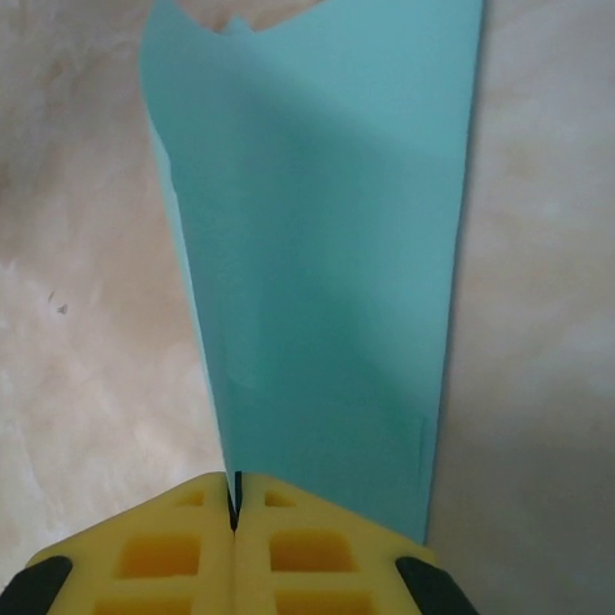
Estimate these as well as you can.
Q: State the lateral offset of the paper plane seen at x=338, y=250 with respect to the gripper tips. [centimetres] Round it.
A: right by 2
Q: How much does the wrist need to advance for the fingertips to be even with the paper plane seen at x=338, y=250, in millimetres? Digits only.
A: 38
